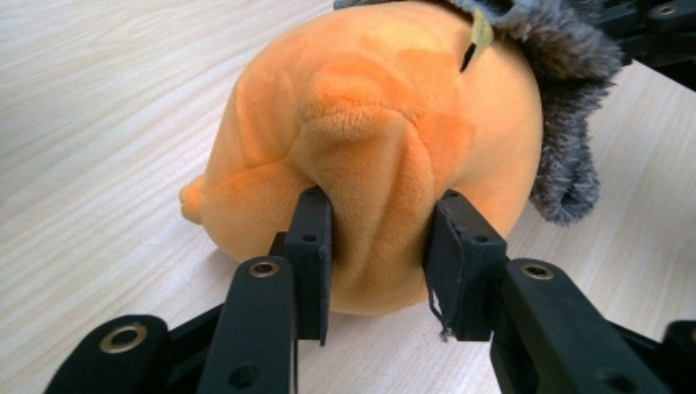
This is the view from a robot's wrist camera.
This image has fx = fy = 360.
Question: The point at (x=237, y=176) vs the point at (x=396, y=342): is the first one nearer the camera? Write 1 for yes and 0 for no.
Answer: 1

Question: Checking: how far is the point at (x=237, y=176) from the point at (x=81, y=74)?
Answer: 0.181 meters.

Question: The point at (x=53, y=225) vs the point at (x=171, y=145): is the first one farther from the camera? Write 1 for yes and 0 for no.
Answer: 0

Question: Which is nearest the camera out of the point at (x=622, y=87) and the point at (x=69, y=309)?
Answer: The point at (x=69, y=309).

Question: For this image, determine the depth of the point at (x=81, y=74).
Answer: 0.218 meters.

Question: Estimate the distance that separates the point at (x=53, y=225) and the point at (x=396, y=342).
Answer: 0.168 meters.

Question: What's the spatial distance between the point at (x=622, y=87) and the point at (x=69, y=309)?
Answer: 0.407 meters.

